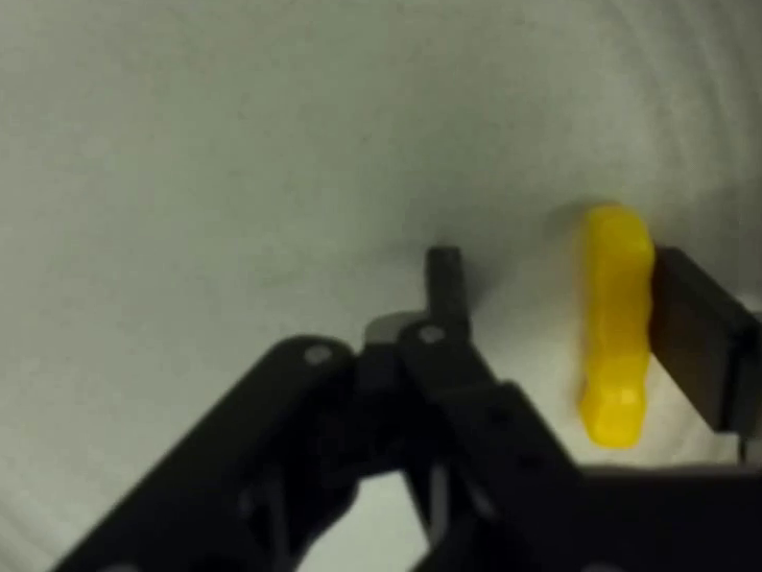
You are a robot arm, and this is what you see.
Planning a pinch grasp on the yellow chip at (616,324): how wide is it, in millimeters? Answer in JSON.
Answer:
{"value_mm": 14}
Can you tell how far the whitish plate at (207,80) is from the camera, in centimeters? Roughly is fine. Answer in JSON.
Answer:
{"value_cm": 17}
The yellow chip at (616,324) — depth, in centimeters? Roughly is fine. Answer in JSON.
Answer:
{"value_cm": 16}
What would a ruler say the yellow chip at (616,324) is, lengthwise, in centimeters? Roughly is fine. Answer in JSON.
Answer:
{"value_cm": 6}
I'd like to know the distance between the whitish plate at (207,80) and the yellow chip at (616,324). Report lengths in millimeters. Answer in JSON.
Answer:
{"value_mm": 104}
